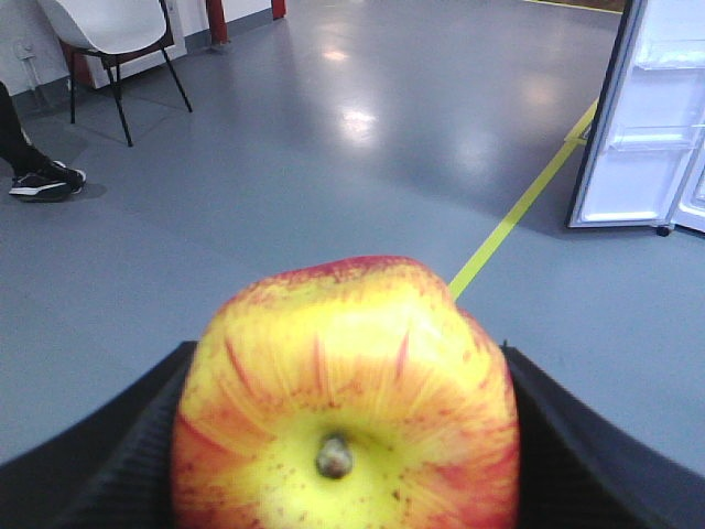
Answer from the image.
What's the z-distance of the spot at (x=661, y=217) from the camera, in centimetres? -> 203.0 centimetres
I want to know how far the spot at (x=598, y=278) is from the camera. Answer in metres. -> 1.891 metres
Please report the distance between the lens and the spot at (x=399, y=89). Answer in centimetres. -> 328.1 centimetres
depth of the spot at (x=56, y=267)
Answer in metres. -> 2.008 metres
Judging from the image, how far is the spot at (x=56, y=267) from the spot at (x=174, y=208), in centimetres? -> 50.4 centimetres
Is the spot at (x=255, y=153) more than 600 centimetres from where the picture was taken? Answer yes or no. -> no
